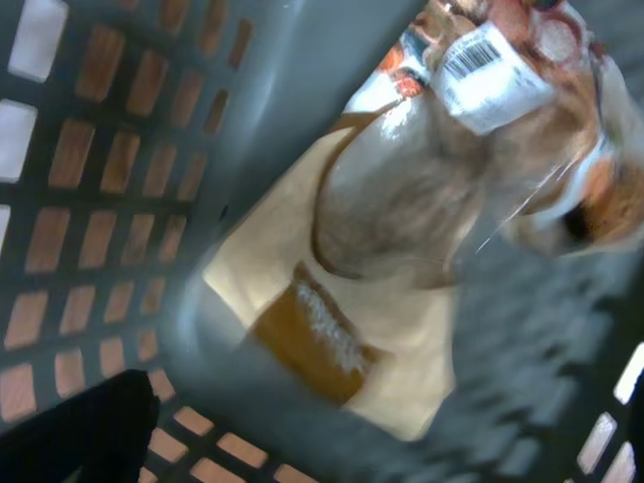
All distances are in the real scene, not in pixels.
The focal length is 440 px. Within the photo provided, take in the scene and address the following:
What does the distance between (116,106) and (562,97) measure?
0.601ft

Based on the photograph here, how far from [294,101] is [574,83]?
0.468 ft

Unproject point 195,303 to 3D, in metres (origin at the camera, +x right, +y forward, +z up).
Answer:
(-0.076, 0.270, -0.038)

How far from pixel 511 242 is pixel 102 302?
0.206 metres

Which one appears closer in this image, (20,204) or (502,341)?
(20,204)

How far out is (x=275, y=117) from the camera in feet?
0.818

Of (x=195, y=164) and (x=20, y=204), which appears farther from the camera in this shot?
(x=195, y=164)

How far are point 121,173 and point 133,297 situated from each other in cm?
7.1

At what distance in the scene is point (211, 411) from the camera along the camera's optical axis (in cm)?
25.9

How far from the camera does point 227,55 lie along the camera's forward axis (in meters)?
0.229

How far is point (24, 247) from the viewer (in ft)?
0.591

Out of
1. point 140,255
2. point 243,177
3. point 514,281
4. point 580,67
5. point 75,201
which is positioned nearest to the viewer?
point 580,67

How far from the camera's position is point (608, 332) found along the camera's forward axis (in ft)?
0.643

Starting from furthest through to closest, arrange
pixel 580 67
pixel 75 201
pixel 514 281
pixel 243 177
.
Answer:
pixel 243 177
pixel 514 281
pixel 75 201
pixel 580 67

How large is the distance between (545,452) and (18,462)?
0.749 feet

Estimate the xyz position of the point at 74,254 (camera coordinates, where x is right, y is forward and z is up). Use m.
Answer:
(-0.108, 0.200, -0.006)

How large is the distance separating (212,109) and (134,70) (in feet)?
0.165

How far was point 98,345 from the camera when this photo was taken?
229mm

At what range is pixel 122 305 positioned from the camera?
236mm

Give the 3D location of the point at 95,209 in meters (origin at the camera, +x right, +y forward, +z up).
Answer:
(-0.100, 0.202, 0.014)

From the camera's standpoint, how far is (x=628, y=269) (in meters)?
0.195

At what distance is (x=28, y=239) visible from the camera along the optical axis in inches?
7.09

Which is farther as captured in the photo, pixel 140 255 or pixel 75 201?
pixel 140 255
